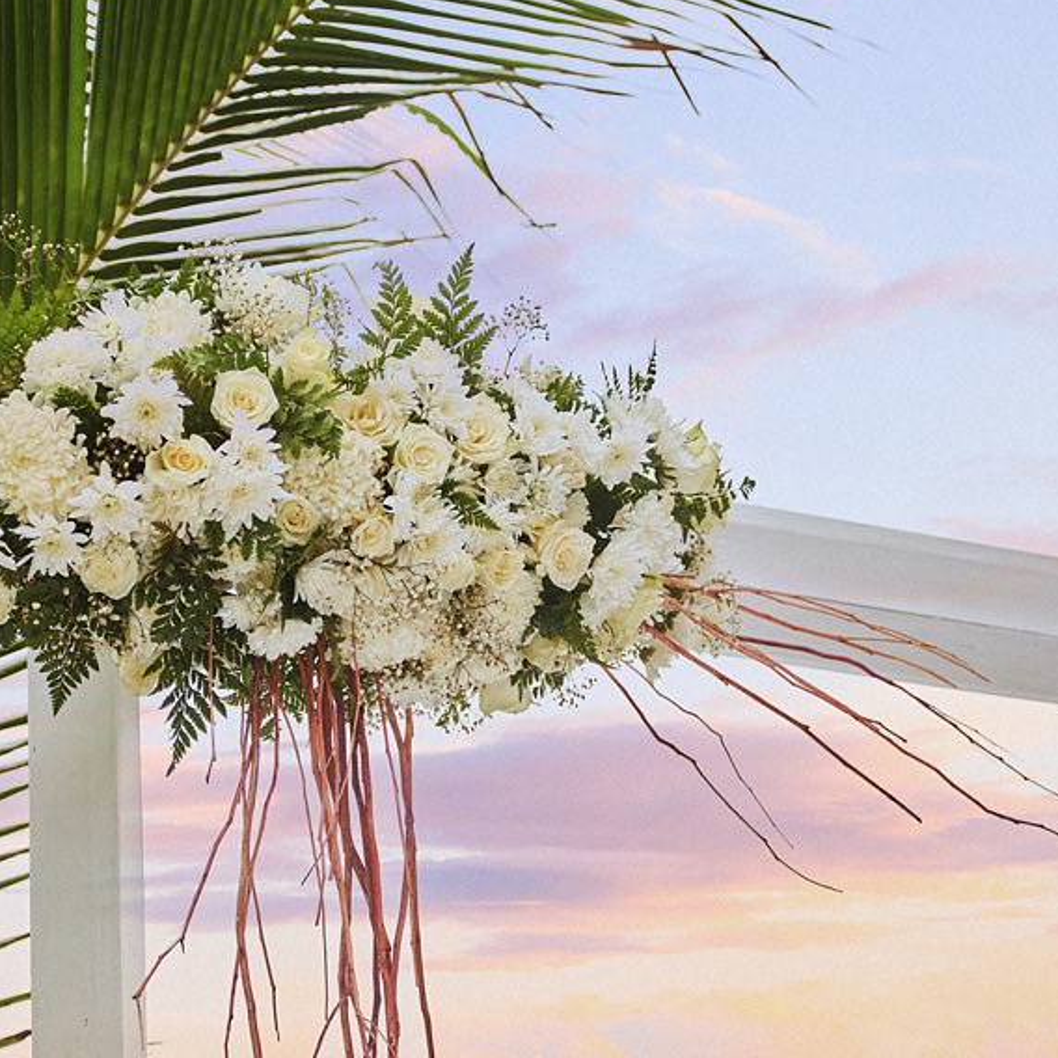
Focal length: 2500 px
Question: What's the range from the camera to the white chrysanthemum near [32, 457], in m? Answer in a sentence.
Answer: The camera sees the white chrysanthemum near [32, 457] at a depth of 2.16 m.

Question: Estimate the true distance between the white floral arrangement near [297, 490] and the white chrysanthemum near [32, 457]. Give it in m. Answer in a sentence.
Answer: Taking depth into account, the white floral arrangement near [297, 490] and the white chrysanthemum near [32, 457] are 0.23 m apart.

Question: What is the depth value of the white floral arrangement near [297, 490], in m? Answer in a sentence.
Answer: The camera's distance to the white floral arrangement near [297, 490] comes out to 2.20 m.

